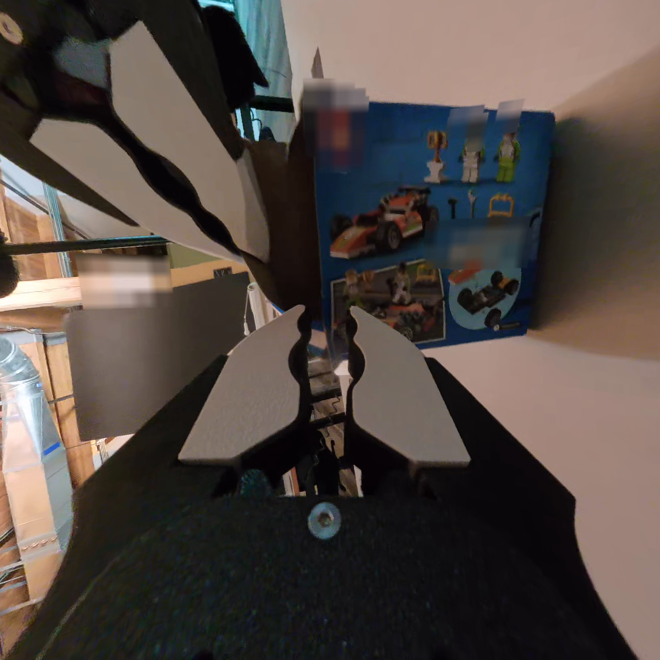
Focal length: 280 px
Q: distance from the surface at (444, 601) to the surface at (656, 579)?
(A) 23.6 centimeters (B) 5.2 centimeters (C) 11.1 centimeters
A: A
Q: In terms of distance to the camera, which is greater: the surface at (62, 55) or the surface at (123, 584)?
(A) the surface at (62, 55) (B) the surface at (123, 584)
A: A
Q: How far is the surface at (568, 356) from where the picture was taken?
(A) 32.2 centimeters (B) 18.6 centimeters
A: B
